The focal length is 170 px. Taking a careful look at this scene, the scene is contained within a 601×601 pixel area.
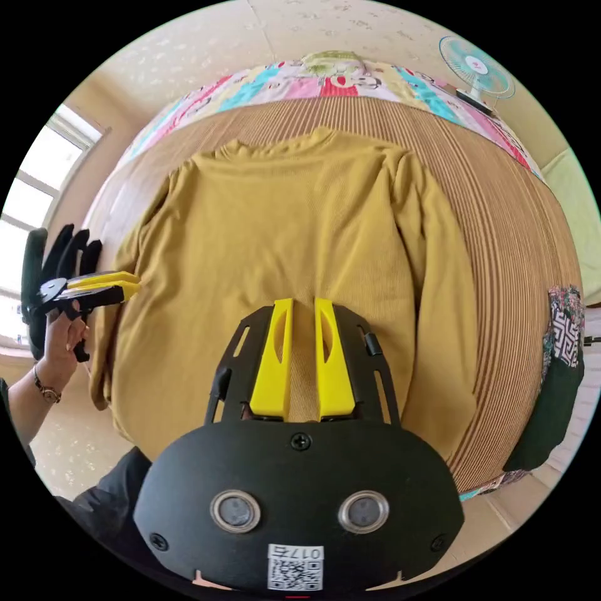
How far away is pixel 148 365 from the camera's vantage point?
21.9 centimetres

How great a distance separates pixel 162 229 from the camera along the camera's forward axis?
10.04 inches

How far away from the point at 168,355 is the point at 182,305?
0.263ft

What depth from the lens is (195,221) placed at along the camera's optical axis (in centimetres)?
24.9

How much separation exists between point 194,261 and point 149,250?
13.4 cm

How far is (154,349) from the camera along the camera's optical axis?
0.22 metres

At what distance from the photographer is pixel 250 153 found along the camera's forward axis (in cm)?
26.2

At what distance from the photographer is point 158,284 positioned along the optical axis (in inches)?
9.12

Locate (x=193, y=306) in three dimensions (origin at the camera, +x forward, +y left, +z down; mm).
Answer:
(219, 148, 1)

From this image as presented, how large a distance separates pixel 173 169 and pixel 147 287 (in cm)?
35.1

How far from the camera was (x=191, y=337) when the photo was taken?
0.21m

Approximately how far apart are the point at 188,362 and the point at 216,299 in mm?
98

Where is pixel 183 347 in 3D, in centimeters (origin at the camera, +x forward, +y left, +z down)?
(21.1, 16.4, 5.8)

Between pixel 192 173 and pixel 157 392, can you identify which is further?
pixel 192 173

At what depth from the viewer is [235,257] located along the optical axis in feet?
0.70

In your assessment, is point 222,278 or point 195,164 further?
point 195,164

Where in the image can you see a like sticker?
[296, 566]
